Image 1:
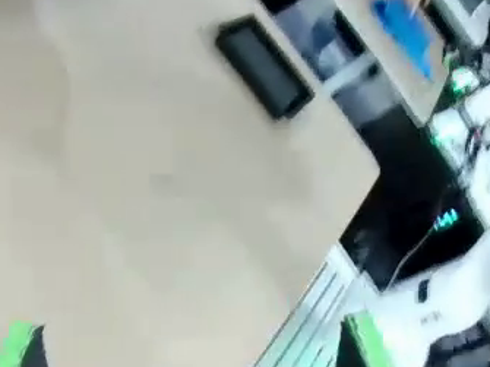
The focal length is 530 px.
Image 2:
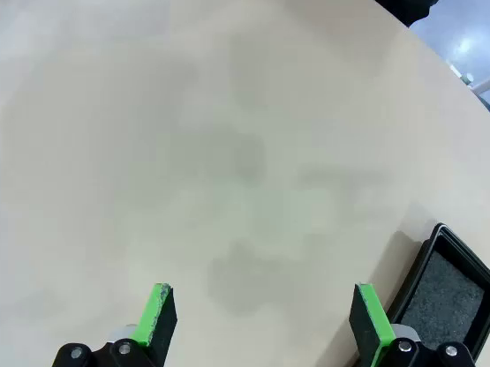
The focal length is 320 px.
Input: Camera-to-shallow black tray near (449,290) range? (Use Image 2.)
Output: It's 251 millimeters away.
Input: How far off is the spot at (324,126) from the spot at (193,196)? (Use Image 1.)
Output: The distance is about 406 millimeters.
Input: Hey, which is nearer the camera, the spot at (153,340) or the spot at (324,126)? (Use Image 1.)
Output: Going with the spot at (153,340).
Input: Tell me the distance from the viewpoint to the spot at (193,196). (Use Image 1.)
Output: I'd say 652 millimeters.
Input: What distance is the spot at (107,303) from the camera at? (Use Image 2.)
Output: 225 millimeters from the camera.
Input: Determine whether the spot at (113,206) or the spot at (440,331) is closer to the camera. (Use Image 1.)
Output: The nearer one is the spot at (113,206).
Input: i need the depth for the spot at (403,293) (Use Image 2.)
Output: Roughly 235 millimeters.
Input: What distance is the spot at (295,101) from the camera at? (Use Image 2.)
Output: Close to 280 millimeters.
